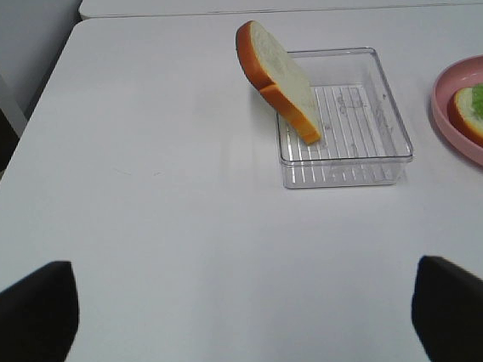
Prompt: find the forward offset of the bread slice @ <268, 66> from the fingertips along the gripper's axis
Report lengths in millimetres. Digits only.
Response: 345

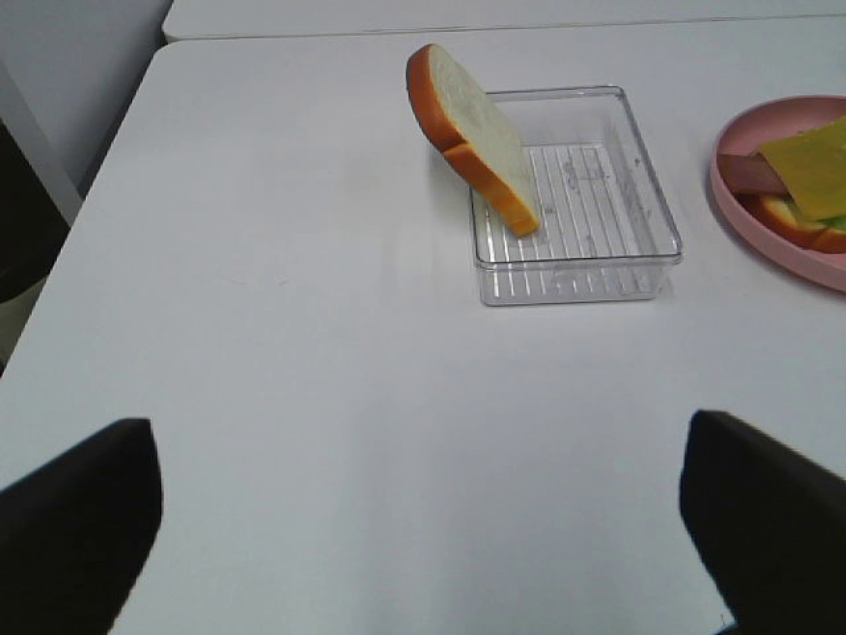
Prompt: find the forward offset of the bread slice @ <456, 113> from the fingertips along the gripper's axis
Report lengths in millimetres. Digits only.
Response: 347

